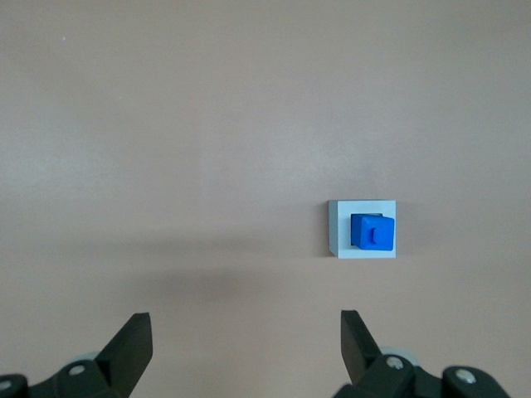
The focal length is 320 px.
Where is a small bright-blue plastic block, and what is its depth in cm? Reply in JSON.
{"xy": [371, 230], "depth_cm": 45.0}
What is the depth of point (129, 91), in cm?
57.1
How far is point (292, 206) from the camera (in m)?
0.58
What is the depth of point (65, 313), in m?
0.58
